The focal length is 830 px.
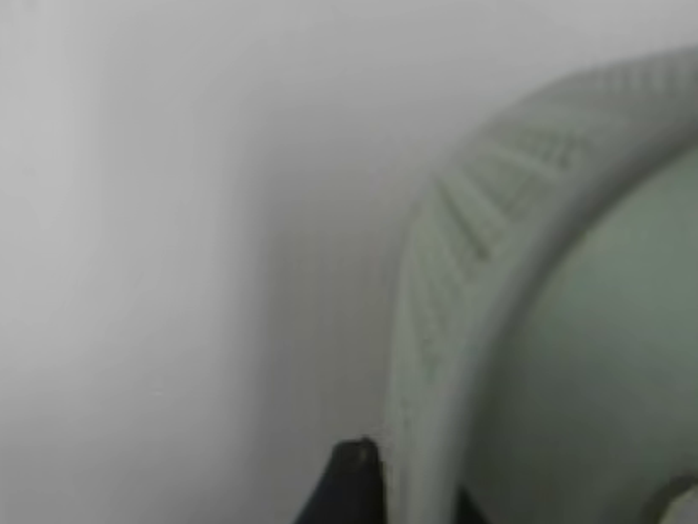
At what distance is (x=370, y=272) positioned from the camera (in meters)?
0.160

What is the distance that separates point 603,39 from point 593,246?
3.9 cm

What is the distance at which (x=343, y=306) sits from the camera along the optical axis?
160 millimetres

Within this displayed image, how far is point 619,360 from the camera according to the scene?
0.163 meters

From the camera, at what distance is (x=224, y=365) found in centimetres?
16.1

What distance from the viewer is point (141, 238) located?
15.7 cm

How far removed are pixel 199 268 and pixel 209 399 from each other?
0.084 feet

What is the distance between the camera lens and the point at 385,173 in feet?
0.516

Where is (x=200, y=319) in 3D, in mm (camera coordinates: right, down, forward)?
(-28, 11, 159)

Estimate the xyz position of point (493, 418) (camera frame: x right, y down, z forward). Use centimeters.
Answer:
(2.9, 3.1, 16.3)

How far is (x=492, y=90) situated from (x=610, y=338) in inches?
2.10

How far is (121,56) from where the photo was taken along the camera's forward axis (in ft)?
0.501

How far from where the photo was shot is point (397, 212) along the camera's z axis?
158mm

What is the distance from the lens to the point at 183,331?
15.9 cm

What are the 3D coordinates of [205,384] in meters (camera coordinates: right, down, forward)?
(-0.028, 0.024, 0.161)

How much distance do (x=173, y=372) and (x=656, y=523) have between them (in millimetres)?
103

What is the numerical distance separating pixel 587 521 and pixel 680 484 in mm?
21

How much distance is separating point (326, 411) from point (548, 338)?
4.6 centimetres
